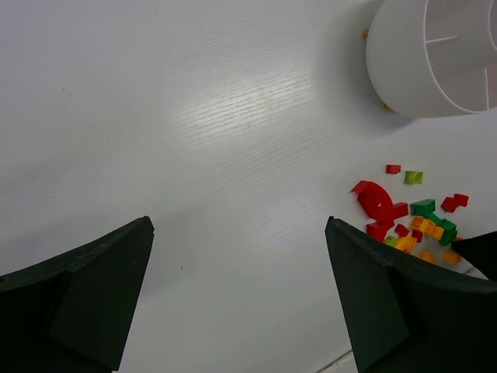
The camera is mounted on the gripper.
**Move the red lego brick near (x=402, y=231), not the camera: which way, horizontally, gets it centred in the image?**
left

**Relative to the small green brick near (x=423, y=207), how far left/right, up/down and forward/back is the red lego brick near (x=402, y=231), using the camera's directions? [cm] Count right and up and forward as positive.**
-2.4, -3.1, +0.6

